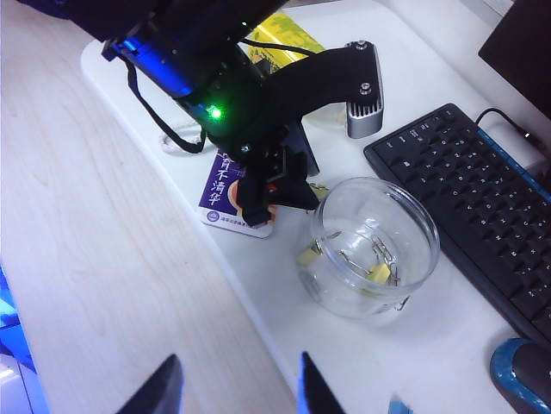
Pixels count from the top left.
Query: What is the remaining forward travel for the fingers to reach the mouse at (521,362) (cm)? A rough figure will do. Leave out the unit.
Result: 14
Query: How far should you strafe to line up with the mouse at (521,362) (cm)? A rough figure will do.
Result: 19 to the right
